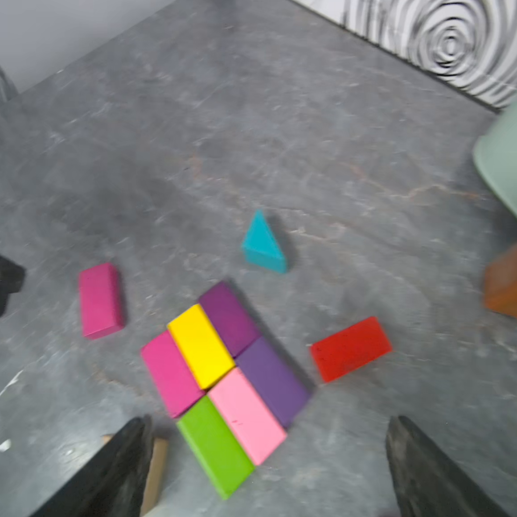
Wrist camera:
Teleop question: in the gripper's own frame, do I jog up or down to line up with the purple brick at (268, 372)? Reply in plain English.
In the end effector's frame, pointing straight at the purple brick at (268, 372) requires the gripper to move down.

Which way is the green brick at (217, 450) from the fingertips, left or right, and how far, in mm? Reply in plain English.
The TCP must translate sideways to align with the green brick at (217, 450), by 39 mm to the left.

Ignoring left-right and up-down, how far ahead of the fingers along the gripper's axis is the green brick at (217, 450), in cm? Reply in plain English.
Depth-wise, along the approach, the green brick at (217, 450) lies in front of the fingers by 7.5 cm.

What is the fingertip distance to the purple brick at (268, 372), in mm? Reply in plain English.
The purple brick at (268, 372) is located 147 mm from the end effector's fingertips.

